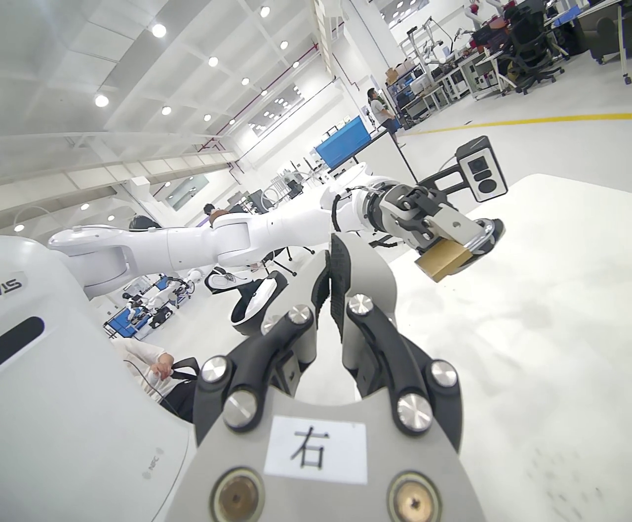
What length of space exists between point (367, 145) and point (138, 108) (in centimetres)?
454.3

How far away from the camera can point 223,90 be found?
5.326m

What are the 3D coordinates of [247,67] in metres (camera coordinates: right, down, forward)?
(-1.640, -4.235, 5.213)

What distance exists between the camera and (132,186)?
4.824 m

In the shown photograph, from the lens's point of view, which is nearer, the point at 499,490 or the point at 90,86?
the point at 499,490

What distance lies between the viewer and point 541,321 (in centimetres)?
31.3

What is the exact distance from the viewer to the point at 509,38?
3.257 meters

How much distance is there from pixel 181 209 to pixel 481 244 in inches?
277.14

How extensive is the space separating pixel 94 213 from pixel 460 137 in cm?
721.0

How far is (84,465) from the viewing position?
0.235 m

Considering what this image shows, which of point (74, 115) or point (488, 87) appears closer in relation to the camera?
point (74, 115)

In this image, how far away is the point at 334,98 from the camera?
6.190m

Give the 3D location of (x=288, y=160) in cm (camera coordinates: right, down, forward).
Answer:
(-79.7, -244.6, 631.1)

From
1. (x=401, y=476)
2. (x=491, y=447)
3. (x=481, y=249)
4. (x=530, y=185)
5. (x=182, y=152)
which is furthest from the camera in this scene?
(x=182, y=152)

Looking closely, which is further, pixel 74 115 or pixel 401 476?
pixel 74 115

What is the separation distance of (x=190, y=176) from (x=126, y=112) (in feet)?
7.075

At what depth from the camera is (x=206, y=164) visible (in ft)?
19.988

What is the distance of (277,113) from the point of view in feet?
20.683

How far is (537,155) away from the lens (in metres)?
1.932

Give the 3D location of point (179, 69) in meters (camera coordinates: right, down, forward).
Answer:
(-2.451, -3.197, 3.898)

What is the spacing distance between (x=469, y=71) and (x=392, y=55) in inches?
65.53

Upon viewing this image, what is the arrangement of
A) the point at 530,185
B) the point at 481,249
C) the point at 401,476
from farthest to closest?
1. the point at 530,185
2. the point at 481,249
3. the point at 401,476

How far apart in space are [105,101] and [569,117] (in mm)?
5886
